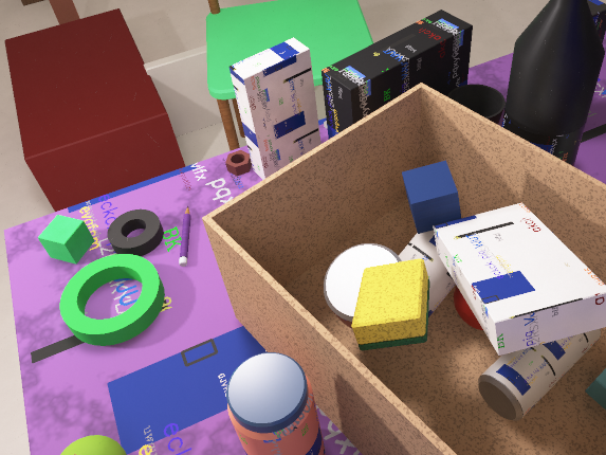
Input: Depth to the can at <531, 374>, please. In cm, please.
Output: I'd say 57.5 cm.
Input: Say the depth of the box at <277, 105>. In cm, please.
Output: About 79.5 cm from the camera.
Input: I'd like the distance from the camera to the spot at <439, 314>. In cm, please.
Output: Roughly 69.0 cm.
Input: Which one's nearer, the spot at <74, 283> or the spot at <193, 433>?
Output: the spot at <193, 433>
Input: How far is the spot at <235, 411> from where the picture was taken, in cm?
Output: Around 48.9 cm.
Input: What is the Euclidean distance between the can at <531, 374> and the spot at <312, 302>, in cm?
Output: ~25.6 cm
